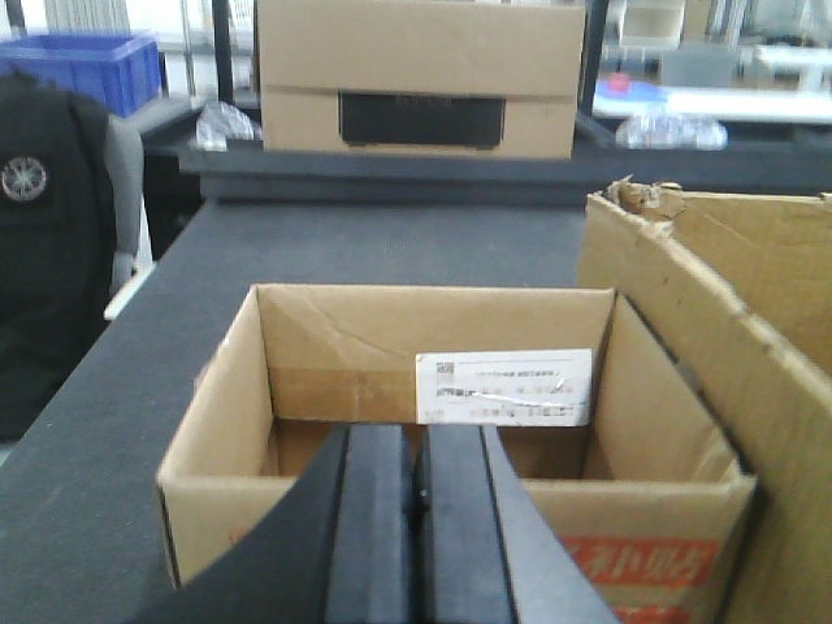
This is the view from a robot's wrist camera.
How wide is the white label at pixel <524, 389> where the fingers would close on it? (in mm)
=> 40 mm
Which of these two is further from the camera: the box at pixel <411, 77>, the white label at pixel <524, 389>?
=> My answer is the box.
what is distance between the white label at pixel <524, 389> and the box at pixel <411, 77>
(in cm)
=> roughly 69.2 cm
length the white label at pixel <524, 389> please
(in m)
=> 0.092 m or so.
